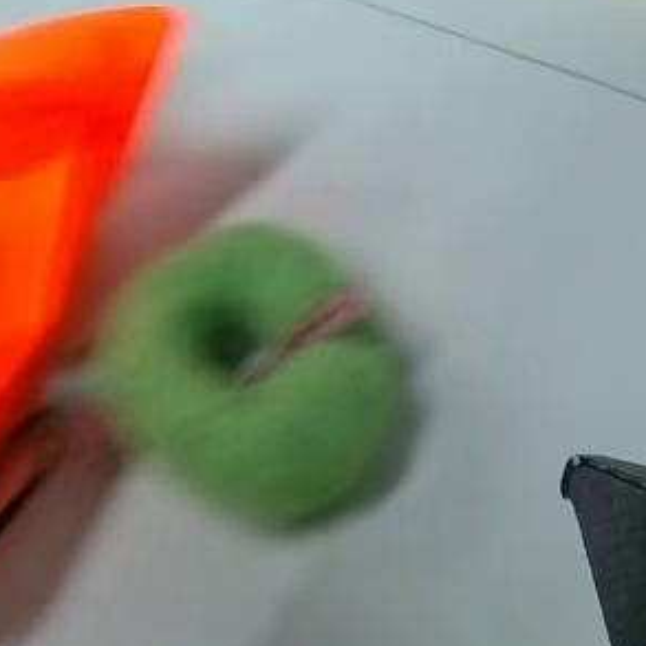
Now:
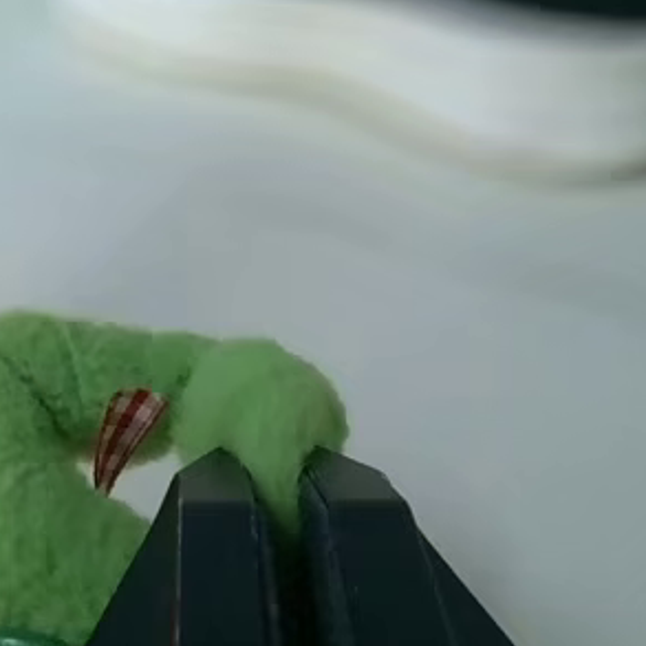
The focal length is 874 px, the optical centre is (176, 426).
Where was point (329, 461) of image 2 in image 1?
on the gripper
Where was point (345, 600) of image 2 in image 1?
on the gripper
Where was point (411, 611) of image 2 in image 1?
on the gripper
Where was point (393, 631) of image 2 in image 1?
on the gripper
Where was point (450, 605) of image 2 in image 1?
on the gripper
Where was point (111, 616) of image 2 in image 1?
on the gripper
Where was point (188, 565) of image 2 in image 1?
on the gripper
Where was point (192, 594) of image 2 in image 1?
on the gripper
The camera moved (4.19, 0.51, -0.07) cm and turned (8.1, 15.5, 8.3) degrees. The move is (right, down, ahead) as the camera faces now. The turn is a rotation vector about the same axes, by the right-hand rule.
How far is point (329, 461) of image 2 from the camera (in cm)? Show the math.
Same point in image 1: it moves with the camera, so can't triangulate
Estimated depth ≈ 9.0 cm
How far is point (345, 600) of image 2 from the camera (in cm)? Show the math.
Same point in image 1: it moves with the camera, so can't triangulate
Estimated depth ≈ 6.7 cm
